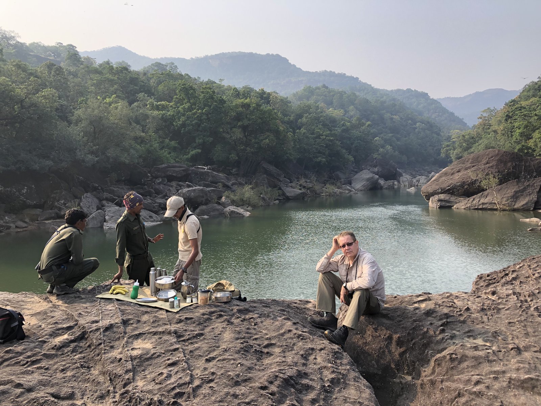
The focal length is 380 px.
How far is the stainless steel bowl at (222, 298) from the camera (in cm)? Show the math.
Opposite edges: (211, 297), (231, 297)
True size ≈ 27.0 cm
Size in the image = 231 - 211 = 20 px
Depth = focal length * true size / size in the image = 380 * 27.0 / 20 = 513.0 cm
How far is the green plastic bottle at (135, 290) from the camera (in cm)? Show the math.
Opposite edges: (137, 279), (133, 299)
True size ≈ 25.9 cm
Size in the image = sqrt((137 - 133)^2 + (299 - 279)^2) = 20 px
Depth = focal length * true size / size in the image = 380 * 25.9 / 20 = 492.1 cm
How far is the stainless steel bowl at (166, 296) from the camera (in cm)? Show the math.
Opposite edges: (156, 295), (175, 295)
True size ≈ 25.8 cm
Size in the image = 175 - 156 = 19 px
Depth = focal length * true size / size in the image = 380 * 25.8 / 19 = 516.0 cm
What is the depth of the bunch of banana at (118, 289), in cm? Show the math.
Opposite edges: (109, 290), (128, 292)
True size ≈ 25.5 cm
Size in the image = sqrt((128 - 109)^2 + (292 - 290)^2) = 19 px
Depth = focal length * true size / size in the image = 380 * 25.5 / 19 = 510.0 cm
